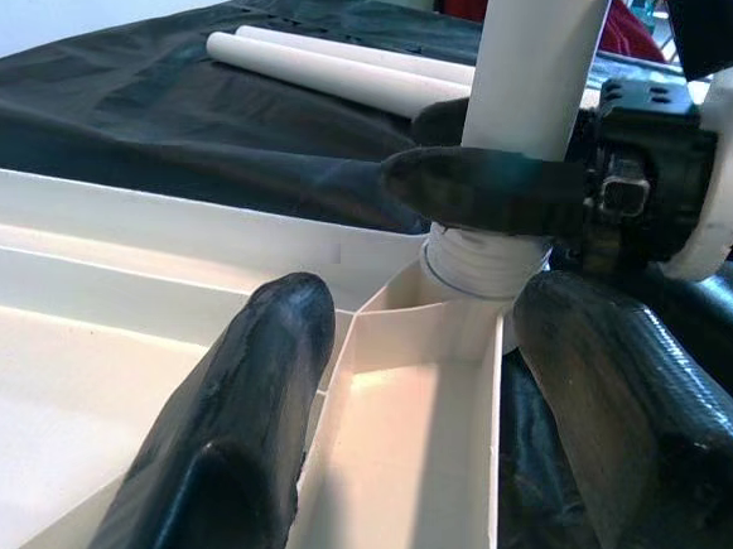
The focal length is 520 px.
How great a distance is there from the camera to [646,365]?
0.208 feet

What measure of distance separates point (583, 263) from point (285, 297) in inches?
4.28

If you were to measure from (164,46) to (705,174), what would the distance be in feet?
1.838

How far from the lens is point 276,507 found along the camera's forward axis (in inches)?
2.59

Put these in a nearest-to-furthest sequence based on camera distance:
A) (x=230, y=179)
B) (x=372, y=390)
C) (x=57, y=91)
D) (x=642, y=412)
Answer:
1. (x=642, y=412)
2. (x=372, y=390)
3. (x=230, y=179)
4. (x=57, y=91)

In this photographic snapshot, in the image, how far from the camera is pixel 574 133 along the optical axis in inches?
6.46

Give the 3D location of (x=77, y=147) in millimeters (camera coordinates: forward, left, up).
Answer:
(349, 196, 87)

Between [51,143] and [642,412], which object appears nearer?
[642,412]

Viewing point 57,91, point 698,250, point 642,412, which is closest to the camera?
point 642,412

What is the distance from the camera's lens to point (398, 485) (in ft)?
0.558

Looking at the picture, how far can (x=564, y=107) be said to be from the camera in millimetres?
150

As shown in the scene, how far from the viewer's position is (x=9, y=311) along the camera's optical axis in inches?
9.01

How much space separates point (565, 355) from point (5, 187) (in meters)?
0.294

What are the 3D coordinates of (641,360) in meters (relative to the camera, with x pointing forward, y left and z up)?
(0.064, -0.035, -0.011)

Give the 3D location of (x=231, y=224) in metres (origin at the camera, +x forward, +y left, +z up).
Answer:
(0.245, 0.064, 0.024)

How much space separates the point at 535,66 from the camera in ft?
0.469

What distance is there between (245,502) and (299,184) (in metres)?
0.267

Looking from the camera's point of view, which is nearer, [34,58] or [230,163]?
[230,163]

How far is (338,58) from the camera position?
44.6 cm

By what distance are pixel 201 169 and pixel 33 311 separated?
136 mm

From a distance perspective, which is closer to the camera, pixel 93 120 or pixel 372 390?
pixel 372 390

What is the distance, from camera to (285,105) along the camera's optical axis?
0.436m

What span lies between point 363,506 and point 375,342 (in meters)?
0.058
